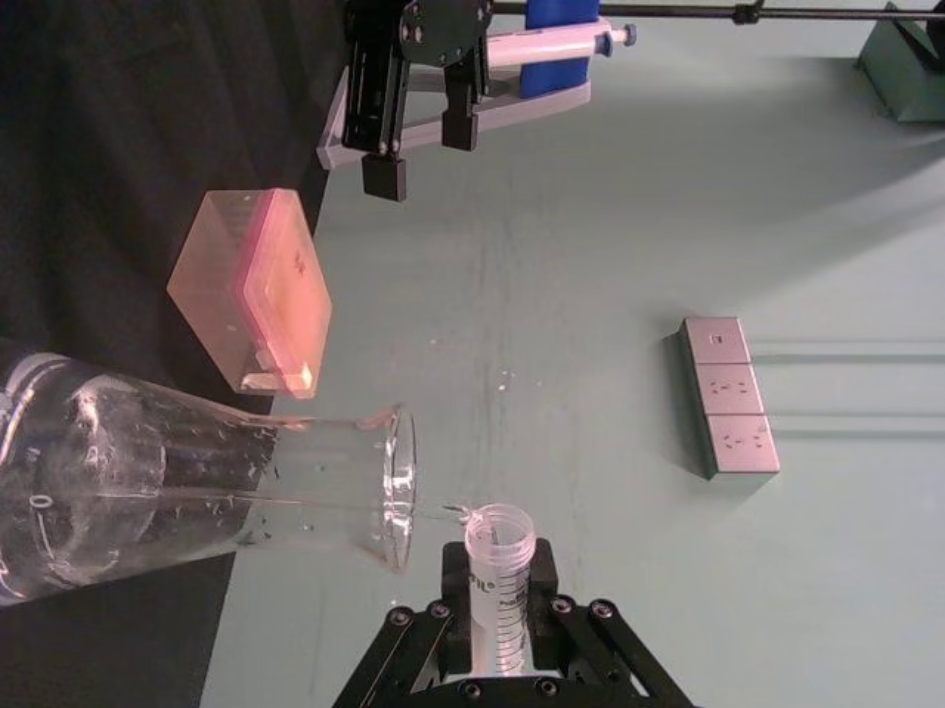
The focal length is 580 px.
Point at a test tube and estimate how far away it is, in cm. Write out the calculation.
Location: (499, 530)
Edge pixels: (470, 590), (526, 590)
Size in the image = 526 - 470 = 56 px
Physical size ~ 1.4 cm
Distance from the camera = focal length * physical size / size in the image = 580 * 1.4 / 56 = 14.5 cm
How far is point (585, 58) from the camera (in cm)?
54.6
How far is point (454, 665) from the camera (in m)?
0.135
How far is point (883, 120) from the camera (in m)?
1.203
